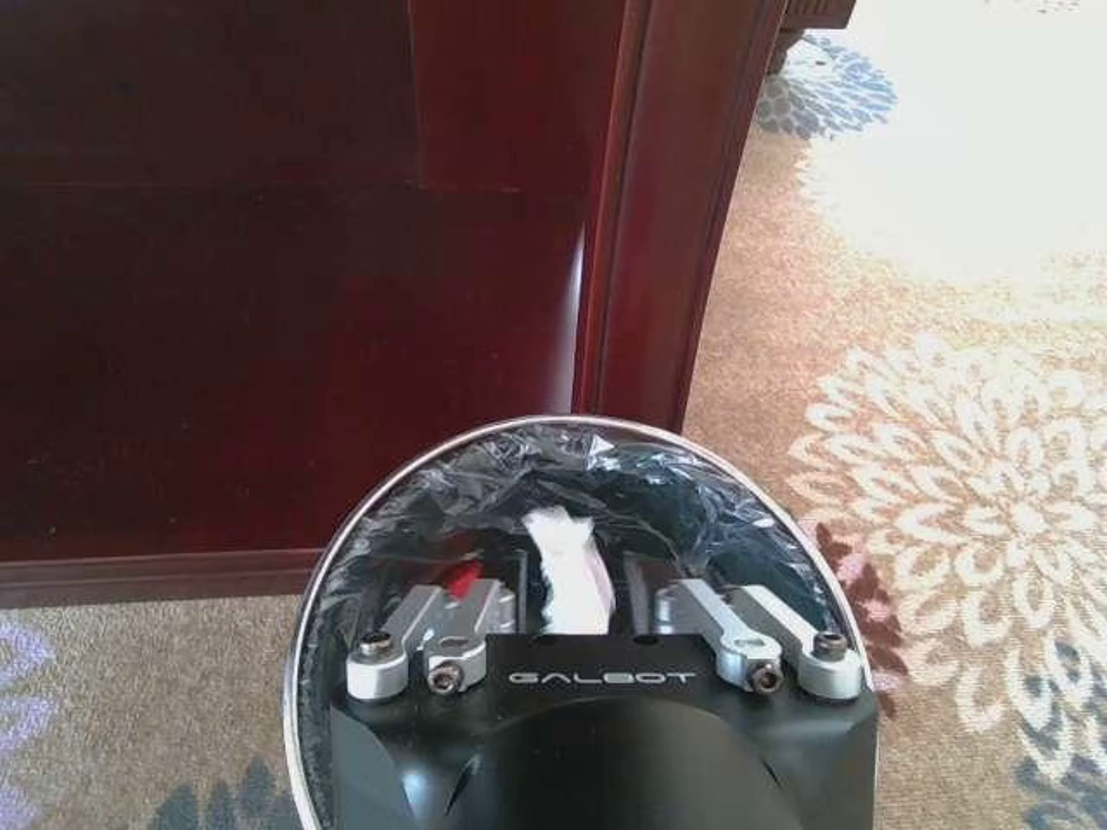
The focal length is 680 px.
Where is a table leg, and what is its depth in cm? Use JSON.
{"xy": [666, 208], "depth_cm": 34.7}
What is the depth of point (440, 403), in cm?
59.0
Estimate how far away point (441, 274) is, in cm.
68.5
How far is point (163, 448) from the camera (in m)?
0.54
